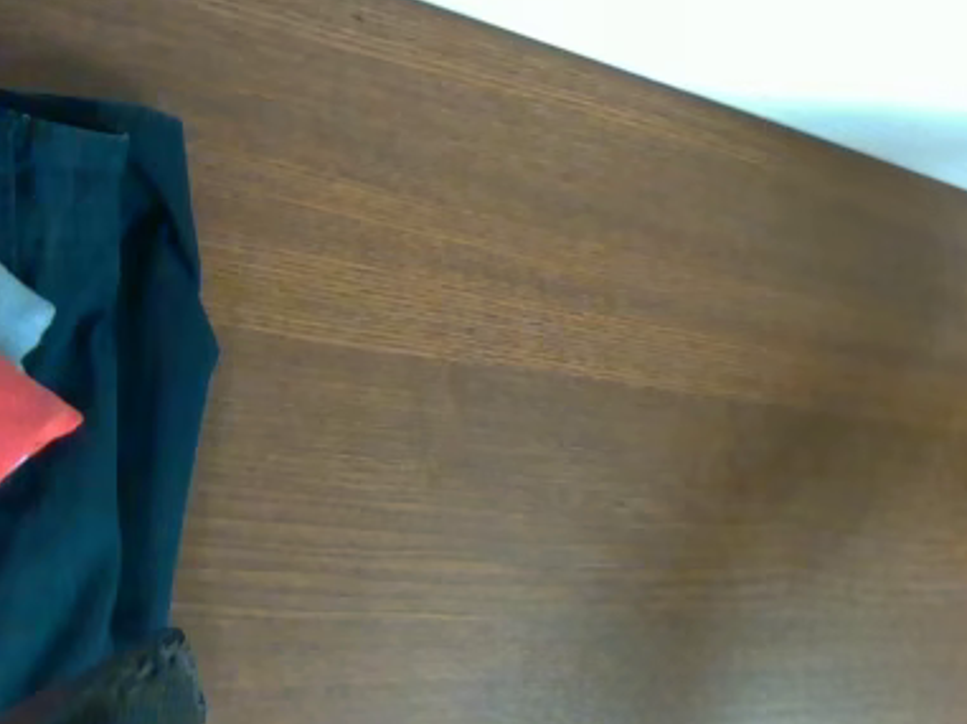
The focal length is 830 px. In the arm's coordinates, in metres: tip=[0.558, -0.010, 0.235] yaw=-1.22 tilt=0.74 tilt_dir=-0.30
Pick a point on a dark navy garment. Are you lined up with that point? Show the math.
Dark navy garment: pixel (49, 174)
Going straight down, the gripper lands at: (286, 527)
Offset right in the image ≈ -0.078 m
Offset up in the image ≈ 0.105 m
Image right, in the arm's axes = (cos(yaw), sin(yaw)) = (cos(-1.22), sin(-1.22)) = (0.344, -0.939)
Image up, in the arm's axes = (-sin(yaw), cos(yaw)) = (0.939, 0.344)
Move = offset right × image right + offset up × image up = -0.078 × (0.344, -0.939) + 0.105 × (0.939, 0.344) = (0.072, 0.109) m
New position = tip + move = (0.558, -0.010) + (0.072, 0.109) = (0.630, 0.099) m
Distance to move = √(0.072² + 0.109²) = 0.131 m
Lined up (within 0.02 m)? 0.131 ≥ 0.02, so no
